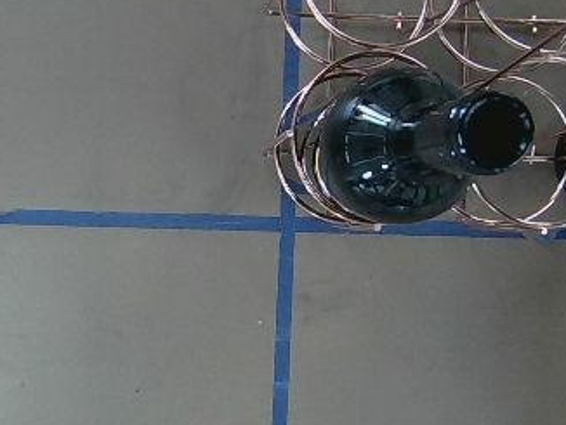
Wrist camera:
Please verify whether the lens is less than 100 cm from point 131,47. Yes
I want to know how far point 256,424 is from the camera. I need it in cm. About 51.8 cm
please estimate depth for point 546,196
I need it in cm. About 54.2 cm
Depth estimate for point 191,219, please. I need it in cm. About 51.2 cm
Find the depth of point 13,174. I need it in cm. About 49.5 cm
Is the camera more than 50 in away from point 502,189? No
